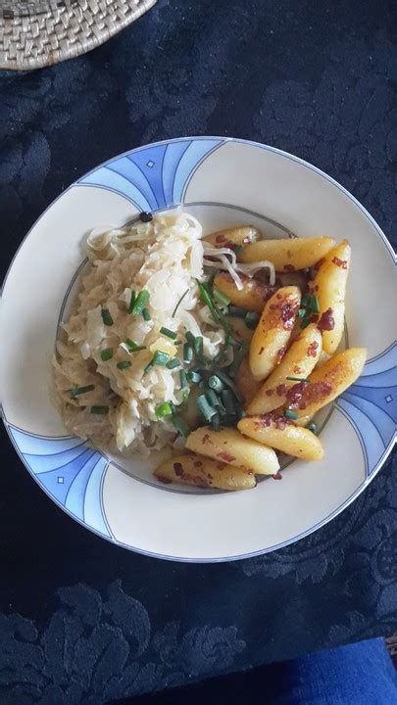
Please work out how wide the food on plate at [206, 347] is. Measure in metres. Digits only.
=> 0.185
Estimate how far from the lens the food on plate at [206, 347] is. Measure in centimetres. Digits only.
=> 68.0
